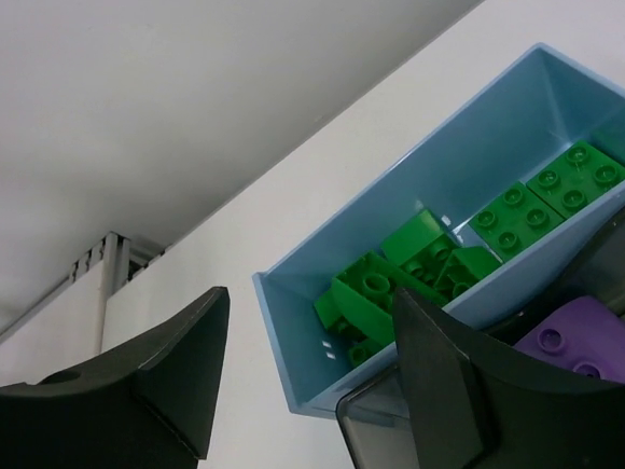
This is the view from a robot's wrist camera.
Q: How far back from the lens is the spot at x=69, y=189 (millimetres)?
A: About 487mm
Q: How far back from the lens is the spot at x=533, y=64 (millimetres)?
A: About 175mm
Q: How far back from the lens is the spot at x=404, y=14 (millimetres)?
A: About 404mm
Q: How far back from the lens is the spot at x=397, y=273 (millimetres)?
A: About 211mm
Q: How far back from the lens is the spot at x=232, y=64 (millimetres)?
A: About 412mm
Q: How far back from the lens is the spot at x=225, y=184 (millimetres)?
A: About 522mm
